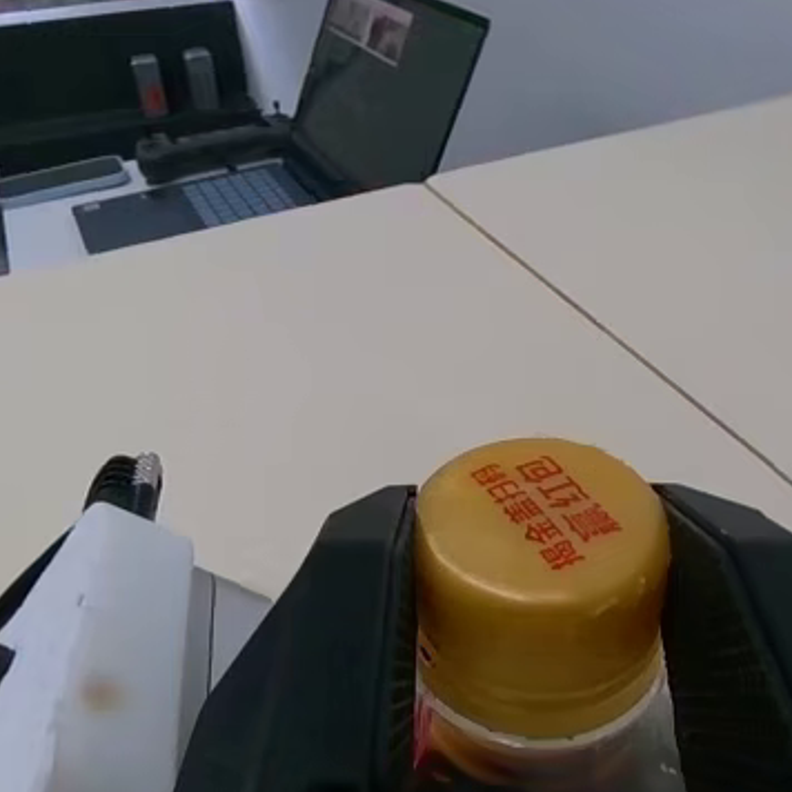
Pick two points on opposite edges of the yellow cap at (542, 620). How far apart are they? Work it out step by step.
Actual size ≈ 3.3 cm
Opposite edges: (542, 439), (542, 737)
Size in the image = 737 − 439 = 298 px
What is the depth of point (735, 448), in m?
0.350
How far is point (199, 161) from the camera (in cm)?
95.6
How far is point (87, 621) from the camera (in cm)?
9.8
